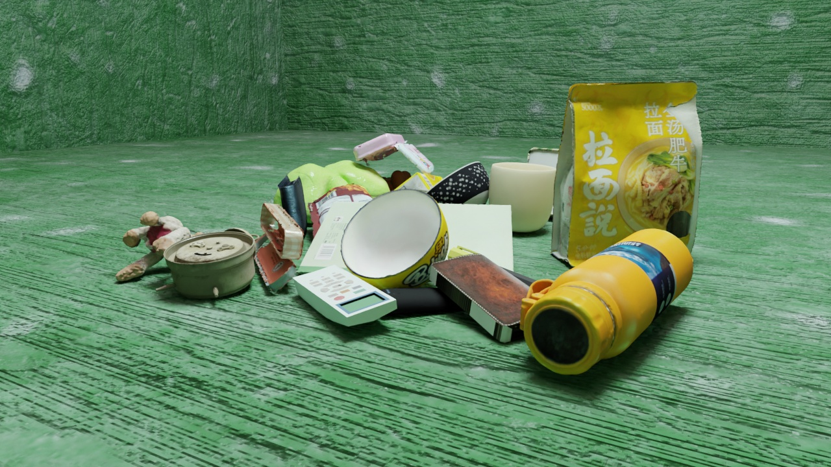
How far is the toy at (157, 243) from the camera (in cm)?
71.0
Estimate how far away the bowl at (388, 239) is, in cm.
64.8
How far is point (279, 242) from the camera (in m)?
0.688
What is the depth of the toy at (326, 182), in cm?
102.4
